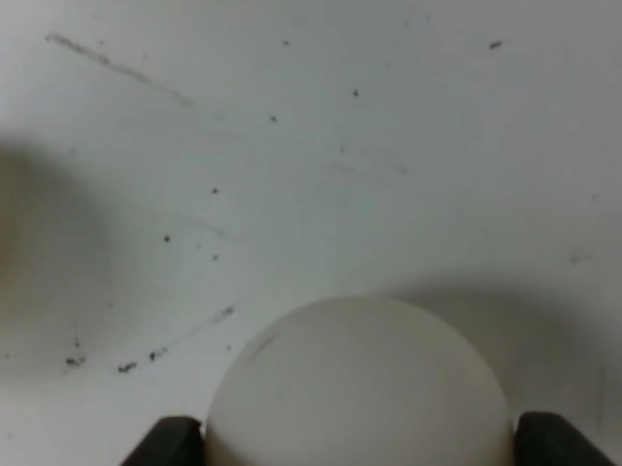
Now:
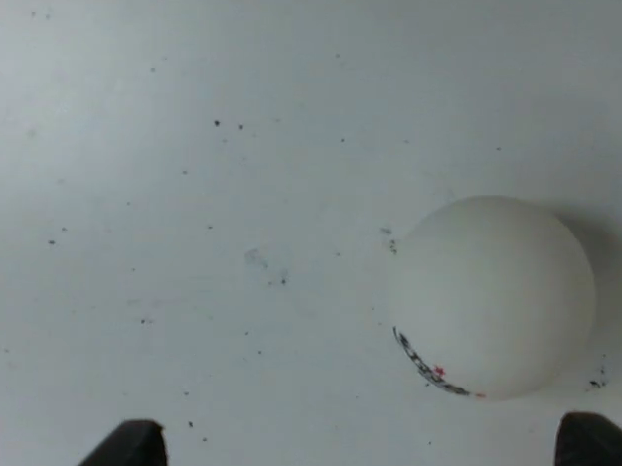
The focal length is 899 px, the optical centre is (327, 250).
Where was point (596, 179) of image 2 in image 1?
[4, 93]
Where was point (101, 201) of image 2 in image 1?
out of view
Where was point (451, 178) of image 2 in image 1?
out of view
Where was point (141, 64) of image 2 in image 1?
out of view
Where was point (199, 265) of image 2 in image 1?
out of view
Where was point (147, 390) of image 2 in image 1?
out of view
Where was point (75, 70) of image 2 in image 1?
out of view
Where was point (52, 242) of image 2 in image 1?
out of view
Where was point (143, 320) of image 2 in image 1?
out of view
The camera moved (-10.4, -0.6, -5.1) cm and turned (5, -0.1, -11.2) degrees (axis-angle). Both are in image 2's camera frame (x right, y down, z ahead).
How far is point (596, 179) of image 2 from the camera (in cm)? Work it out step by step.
Match in image 1: (4, 93)
Lens distortion: small
Corrected for the turn = (4, 93) rotated by (-5, 0.1, 11.2) degrees = (39, 114)
Disparity in x = 39 − 596 = -557 px
Pixels from centre = 39 − 327 = -288 px
Depth = (focal length × move right − pixels from centre × move ahead) ÷ disparity = (899 × (-10.4) − (-288) × (-5.1)) ÷ (-557) = (-9349.6 − 1468.8) ÷ (-557) = -10818.4 ÷ (-557) = 19.4 cm
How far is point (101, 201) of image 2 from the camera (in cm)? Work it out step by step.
Match in image 1: out of view, so can't triangulate
Depth by eye ≈ 21.4 cm
